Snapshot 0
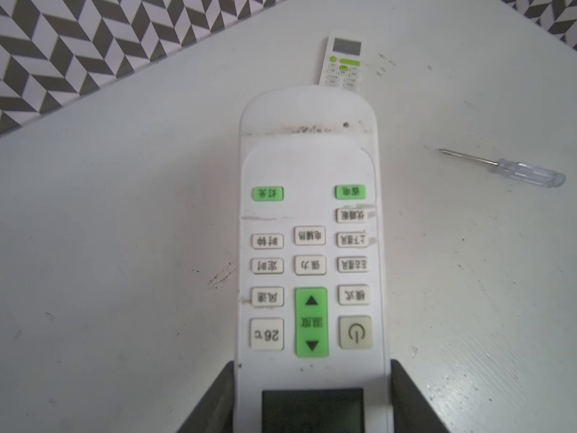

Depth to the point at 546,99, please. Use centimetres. About 32.5 cm from the camera.
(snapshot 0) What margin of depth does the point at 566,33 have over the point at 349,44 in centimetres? The point at 566,33 is 6.1 cm farther back.
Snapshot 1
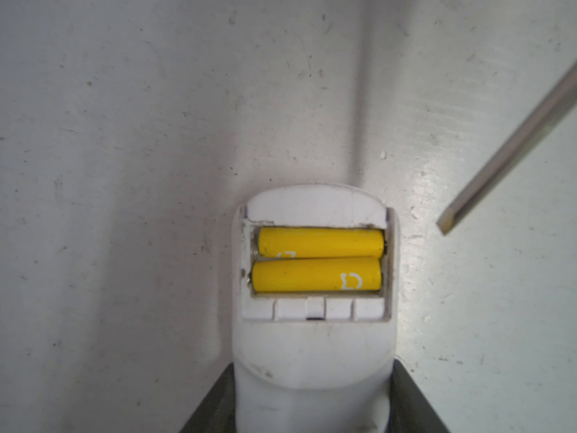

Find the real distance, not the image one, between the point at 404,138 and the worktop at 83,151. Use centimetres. roughly 13.5 cm
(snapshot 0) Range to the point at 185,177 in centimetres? That's 28.6 cm.
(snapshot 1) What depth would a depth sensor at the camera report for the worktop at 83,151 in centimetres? About 11.2 cm from the camera.
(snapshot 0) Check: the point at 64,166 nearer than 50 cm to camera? yep
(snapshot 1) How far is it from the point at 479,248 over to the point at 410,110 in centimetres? I'd say 6.1 cm.
